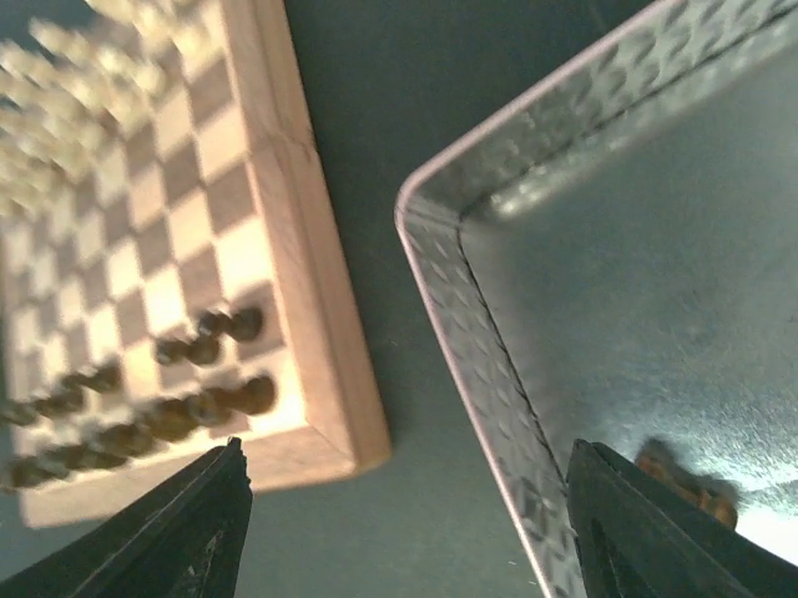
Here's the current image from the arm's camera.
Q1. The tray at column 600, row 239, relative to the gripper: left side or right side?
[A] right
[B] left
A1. [A] right

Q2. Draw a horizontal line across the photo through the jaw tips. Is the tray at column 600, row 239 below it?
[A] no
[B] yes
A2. [A] no

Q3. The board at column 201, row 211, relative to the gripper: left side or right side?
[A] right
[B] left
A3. [B] left

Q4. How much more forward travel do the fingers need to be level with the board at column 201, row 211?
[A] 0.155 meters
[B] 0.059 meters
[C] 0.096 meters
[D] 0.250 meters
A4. [A] 0.155 meters

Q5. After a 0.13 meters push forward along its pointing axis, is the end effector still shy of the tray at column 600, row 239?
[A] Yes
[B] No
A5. [B] No

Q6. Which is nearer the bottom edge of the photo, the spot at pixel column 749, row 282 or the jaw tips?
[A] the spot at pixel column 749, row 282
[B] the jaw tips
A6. [B] the jaw tips

